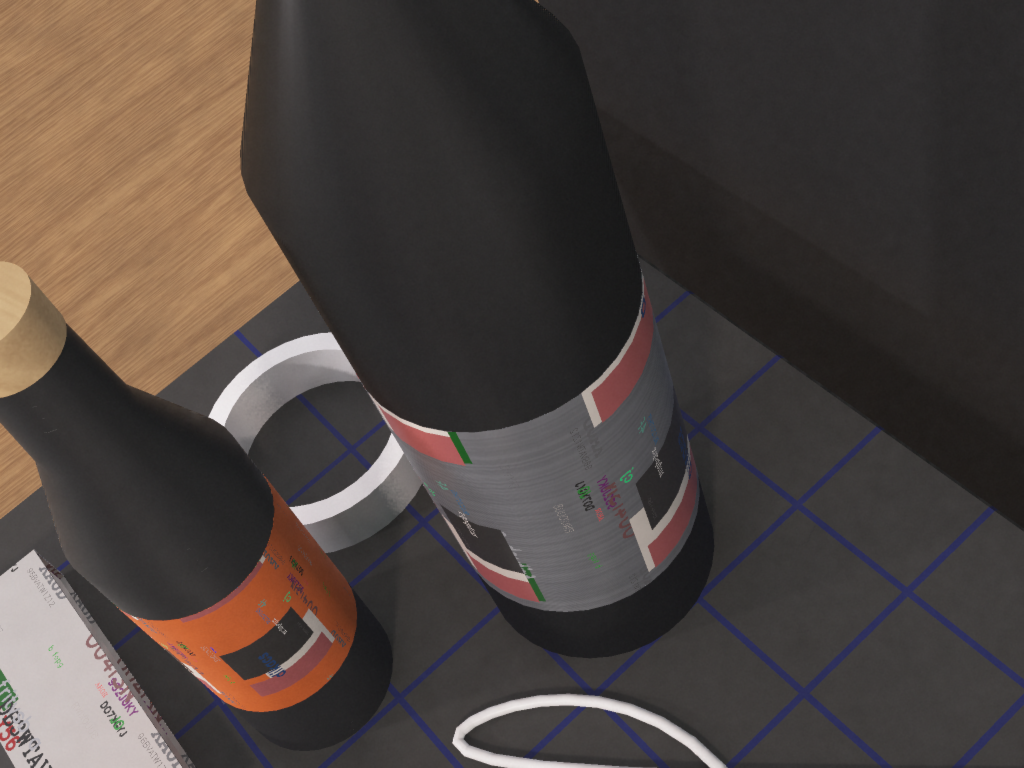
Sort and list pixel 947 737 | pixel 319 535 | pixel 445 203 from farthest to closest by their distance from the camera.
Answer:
pixel 319 535
pixel 947 737
pixel 445 203

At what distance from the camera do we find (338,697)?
0.475 m

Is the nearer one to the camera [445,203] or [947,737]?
[445,203]

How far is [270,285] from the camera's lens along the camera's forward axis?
1.493 meters

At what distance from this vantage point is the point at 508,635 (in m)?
0.502

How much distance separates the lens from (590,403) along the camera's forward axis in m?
0.370

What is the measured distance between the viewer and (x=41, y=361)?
33.3cm

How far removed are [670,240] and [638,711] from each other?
0.317 m

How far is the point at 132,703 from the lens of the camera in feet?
1.634

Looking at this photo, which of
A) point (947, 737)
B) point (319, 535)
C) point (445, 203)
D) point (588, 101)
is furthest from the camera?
point (319, 535)

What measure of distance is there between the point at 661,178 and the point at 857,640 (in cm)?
28.6

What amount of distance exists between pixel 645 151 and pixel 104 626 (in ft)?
1.105

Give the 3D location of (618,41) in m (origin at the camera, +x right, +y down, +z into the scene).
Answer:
(0.048, -0.155, 0.611)

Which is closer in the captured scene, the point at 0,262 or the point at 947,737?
the point at 0,262

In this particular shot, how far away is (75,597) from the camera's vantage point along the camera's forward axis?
0.561 m

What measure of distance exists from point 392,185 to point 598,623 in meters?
0.217

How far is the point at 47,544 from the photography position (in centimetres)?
58.2

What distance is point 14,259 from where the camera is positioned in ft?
5.335

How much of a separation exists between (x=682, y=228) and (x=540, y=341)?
0.371 metres

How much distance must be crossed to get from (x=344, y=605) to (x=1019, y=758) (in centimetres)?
22.7

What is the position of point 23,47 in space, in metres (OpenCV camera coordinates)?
(-0.677, -0.467, 1.873)

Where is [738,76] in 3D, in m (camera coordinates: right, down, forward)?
(0.092, -0.125, 0.548)
